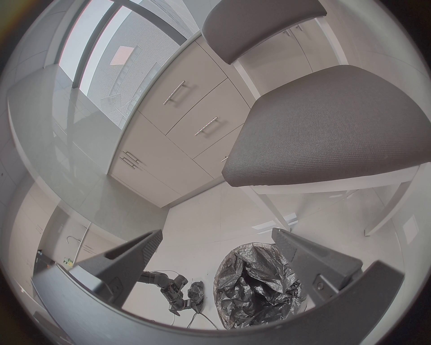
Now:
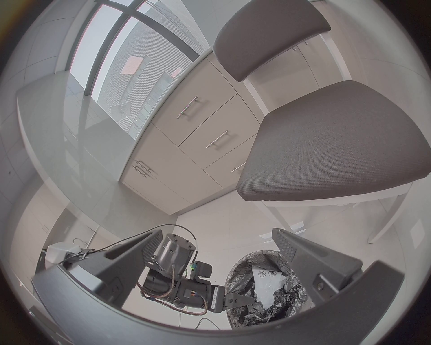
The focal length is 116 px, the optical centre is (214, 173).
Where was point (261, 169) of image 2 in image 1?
[250, 149]
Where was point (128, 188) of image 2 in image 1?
[117, 181]
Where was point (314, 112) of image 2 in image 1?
[309, 91]
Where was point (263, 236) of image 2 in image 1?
[255, 228]
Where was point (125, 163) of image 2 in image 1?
[112, 155]
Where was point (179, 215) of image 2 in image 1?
[170, 207]
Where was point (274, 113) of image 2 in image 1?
[266, 96]
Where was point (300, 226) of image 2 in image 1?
[292, 217]
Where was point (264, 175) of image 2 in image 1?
[252, 155]
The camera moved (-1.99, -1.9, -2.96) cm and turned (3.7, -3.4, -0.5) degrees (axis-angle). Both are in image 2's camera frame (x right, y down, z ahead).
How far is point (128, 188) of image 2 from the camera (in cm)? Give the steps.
In image 1: (117, 181)
Lens distortion: too large to triangulate
Depth by eye ≈ 100.9 cm
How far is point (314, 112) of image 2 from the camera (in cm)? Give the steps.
In image 1: (309, 91)
Lens distortion: too large to triangulate
Depth by eye ≈ 19.4 cm
